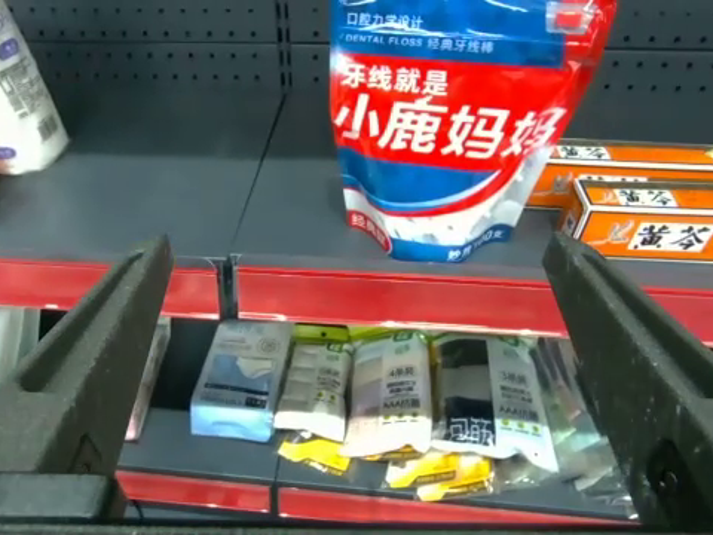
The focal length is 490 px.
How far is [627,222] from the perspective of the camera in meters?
0.33

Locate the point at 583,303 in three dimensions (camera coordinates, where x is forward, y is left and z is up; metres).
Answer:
(0.119, -0.052, -0.008)

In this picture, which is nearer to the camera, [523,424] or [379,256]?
[379,256]

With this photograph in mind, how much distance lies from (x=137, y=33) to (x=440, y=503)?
650 mm

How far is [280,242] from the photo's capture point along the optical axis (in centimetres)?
35.6

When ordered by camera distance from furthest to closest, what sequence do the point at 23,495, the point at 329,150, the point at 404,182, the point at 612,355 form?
the point at 329,150
the point at 404,182
the point at 612,355
the point at 23,495

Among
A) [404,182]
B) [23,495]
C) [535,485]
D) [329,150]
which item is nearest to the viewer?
[23,495]

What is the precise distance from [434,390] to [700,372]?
1.863ft

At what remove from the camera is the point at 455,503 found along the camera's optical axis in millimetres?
608

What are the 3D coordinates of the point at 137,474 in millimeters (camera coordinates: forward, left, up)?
(631, 289, -273)

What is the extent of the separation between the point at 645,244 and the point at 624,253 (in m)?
0.01

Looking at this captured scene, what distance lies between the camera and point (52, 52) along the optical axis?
54.4 cm

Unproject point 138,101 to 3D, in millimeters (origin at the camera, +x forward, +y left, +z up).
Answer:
(519, 236, 180)

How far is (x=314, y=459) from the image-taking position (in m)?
0.64

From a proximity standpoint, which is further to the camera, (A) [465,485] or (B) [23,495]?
(A) [465,485]

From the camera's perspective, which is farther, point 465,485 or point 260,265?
point 465,485

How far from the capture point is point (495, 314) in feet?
1.12

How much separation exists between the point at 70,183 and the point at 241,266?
0.655ft

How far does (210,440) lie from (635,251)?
551 millimetres

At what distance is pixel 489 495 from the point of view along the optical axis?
0.61 metres

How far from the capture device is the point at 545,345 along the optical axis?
71.7cm

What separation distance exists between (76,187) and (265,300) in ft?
0.69

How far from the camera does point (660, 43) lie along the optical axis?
1.679 feet
